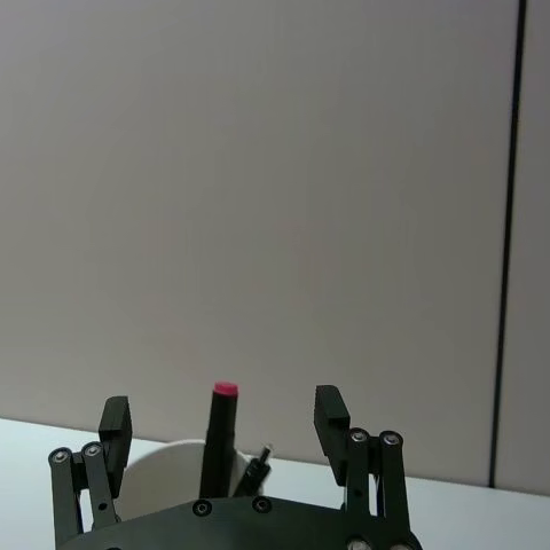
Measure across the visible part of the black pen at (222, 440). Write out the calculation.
Actual size ~ 1.6 cm
Edge pixels: (205, 439), (234, 442)
Apparent size = sqrt((234 - 205)**2 + (442 - 439)**2) = 29 px
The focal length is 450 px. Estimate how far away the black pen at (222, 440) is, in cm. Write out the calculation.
Depth = focal length * actual size / apparent size = 450 * 1.6 / 29 = 24.8 cm
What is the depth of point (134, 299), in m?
0.417
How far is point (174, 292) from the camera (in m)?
0.398
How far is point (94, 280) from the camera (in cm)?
42.5
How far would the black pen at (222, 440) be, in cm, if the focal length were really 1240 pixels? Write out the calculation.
Depth = focal length * actual size / apparent size = 1240 * 1.6 / 29 = 68.4 cm
